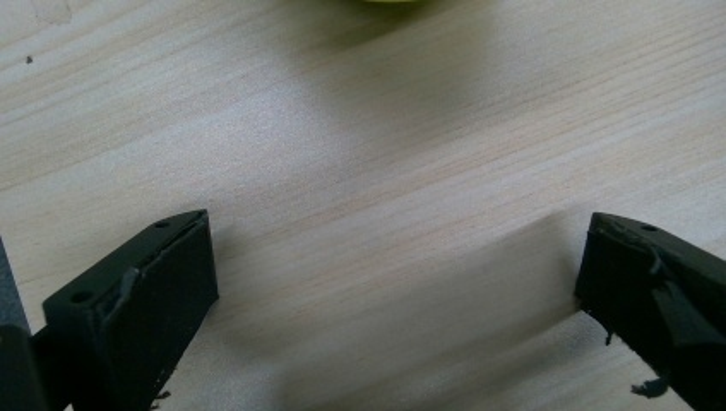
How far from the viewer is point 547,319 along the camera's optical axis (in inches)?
3.91

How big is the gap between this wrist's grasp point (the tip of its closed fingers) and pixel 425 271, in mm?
18

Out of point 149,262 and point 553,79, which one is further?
point 553,79

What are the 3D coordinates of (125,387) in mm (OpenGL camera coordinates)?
(-39, -30, -60)

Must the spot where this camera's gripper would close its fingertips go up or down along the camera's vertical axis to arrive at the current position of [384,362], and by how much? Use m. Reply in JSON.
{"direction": "down", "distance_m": 0.034}

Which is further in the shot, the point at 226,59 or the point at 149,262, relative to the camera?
the point at 226,59

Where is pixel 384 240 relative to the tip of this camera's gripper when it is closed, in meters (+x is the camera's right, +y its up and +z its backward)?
(-0.004, -0.002, 0.013)

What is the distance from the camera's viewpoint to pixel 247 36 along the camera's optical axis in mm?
105

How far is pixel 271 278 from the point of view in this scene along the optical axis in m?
0.100

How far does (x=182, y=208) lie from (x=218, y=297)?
0.026 m

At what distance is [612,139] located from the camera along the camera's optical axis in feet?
0.336

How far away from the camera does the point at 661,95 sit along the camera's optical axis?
10.3cm

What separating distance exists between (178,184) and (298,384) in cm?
6.3

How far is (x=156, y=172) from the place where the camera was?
0.336 ft

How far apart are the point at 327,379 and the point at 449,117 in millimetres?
78

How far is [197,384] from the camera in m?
0.098

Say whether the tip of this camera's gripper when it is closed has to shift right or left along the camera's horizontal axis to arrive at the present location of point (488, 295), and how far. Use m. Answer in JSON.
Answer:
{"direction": "right", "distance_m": 0.024}

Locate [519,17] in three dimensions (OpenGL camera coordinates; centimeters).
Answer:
(4.4, 5.3, -10.5)

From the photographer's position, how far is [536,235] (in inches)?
3.96

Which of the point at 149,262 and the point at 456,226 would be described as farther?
the point at 456,226

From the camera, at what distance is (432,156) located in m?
0.102

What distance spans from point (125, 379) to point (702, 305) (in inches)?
3.71

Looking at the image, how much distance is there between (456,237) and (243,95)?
2.78 inches

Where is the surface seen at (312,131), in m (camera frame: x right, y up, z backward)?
(-0.014, 0.021, -0.103)

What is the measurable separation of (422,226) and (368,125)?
1.23 inches
